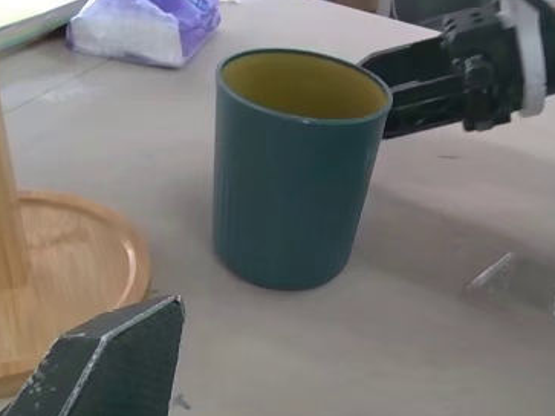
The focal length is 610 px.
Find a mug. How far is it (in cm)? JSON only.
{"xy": [295, 170], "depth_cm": 25.0}
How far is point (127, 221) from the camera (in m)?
0.29
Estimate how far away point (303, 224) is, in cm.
26.9
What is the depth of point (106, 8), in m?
0.44
